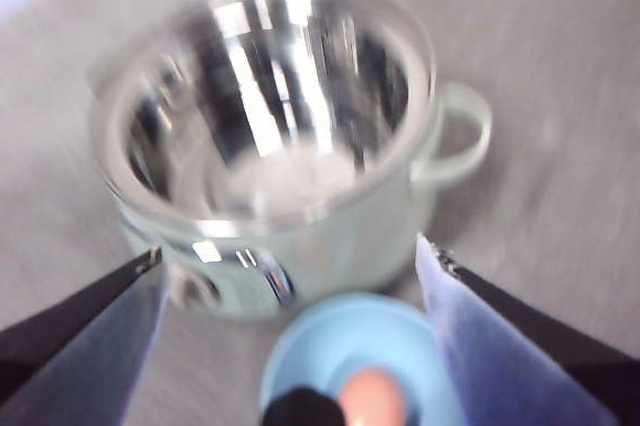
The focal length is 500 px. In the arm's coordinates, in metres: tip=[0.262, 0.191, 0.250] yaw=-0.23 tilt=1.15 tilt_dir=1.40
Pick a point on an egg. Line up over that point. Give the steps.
Egg: pixel (374, 398)
Going straight down, the gripper lands: below the image
Offset right in the image ≈ 0.023 m
Offset up in the image ≈ 0.034 m
Image right, in the arm's axes = (cos(yaw), sin(yaw)) = (cos(-0.23), sin(-0.23)) = (0.974, -0.228)
Image up, in the arm's axes = (-sin(yaw), cos(yaw)) = (0.228, 0.974)
Move = offset right × image right + offset up × image up = 0.023 × (0.974, -0.228) + 0.034 × (0.228, 0.974) = (0.030, 0.028) m
Target = tip + move = (0.262, 0.191) + (0.030, 0.028) = (0.292, 0.219) m
Length of the move = √(0.030² + 0.028²) = 0.041 m
Lined up before moving (within 0.02 m)? 0.041 ≥ 0.02, so no
